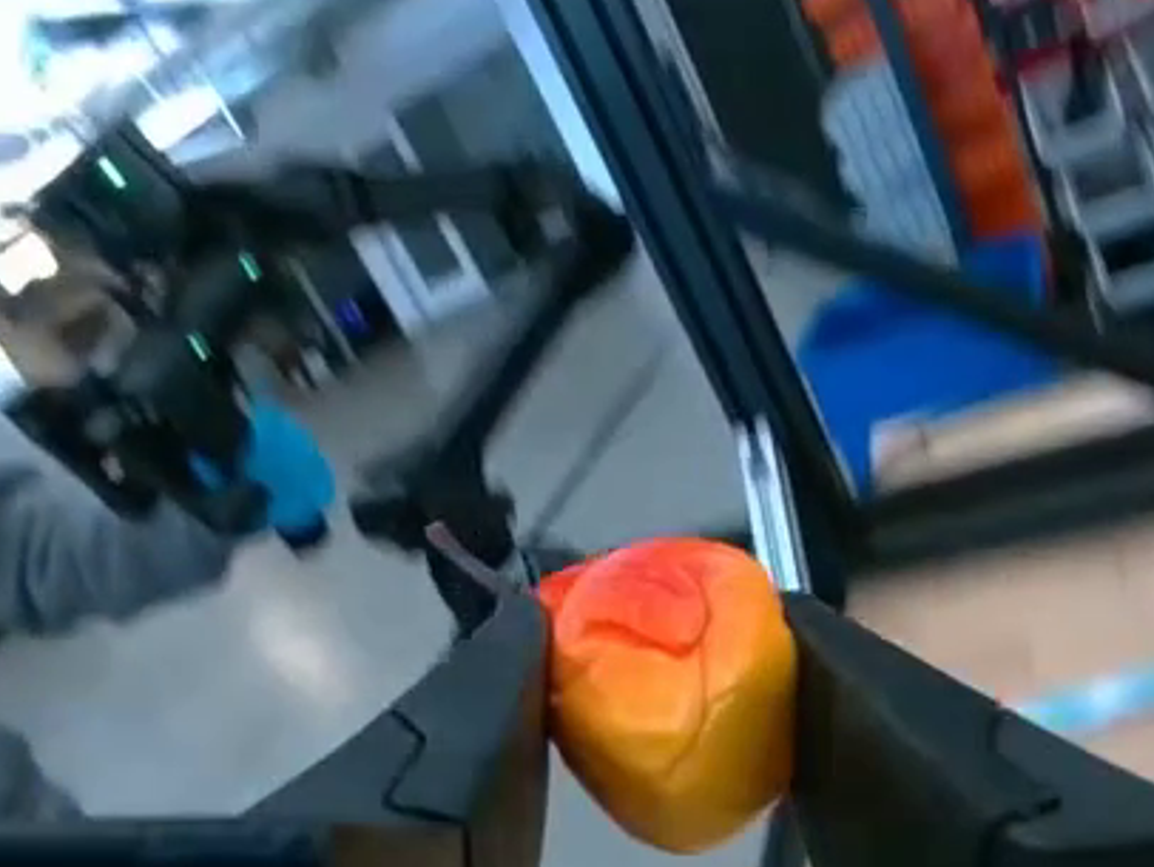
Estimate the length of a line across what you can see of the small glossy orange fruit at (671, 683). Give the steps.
True size ≈ 3.3 cm
Edge pixels: (662, 538), (682, 853)
Size in pixels = sqrt((682 - 662)^2 + (853 - 538)^2) = 316 px
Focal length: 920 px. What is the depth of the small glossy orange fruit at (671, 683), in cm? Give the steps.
Distance = focal length * true size / size in pixels = 920 * 3.3 / 316 = 9.6 cm
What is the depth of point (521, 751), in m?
0.077
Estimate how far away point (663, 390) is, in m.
3.919
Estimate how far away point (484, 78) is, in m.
4.792
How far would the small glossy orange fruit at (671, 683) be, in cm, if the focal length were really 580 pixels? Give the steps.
Distance = focal length * true size / size in pixels = 580 * 3.3 / 316 = 6.1 cm
